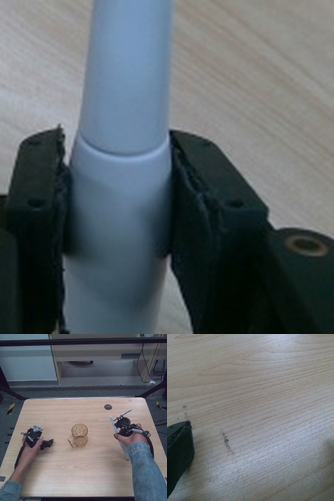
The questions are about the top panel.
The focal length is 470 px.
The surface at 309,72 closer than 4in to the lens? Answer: No
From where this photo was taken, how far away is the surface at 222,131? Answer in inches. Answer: About 8.5in
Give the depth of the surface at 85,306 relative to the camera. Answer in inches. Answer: About 3.9in
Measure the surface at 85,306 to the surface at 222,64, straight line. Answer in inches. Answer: About 5.9in
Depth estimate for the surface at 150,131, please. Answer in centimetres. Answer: About 8.5cm
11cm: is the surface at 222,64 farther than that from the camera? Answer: Yes
